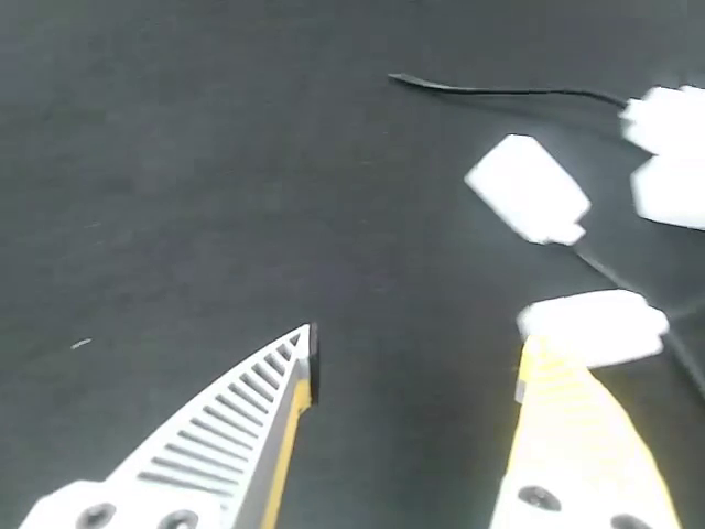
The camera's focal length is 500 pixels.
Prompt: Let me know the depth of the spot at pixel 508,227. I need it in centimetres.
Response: 25 cm.

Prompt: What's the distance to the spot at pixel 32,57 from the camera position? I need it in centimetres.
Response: 25 cm.

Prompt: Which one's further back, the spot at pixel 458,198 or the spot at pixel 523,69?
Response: The spot at pixel 523,69.

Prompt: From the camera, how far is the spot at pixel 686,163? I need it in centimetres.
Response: 25 cm.

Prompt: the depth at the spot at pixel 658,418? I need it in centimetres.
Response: 23 cm.

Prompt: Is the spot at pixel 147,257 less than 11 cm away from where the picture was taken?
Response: No.

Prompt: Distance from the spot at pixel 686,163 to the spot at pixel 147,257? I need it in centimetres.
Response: 27 cm.

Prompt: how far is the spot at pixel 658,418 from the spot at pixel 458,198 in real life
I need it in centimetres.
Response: 13 cm.

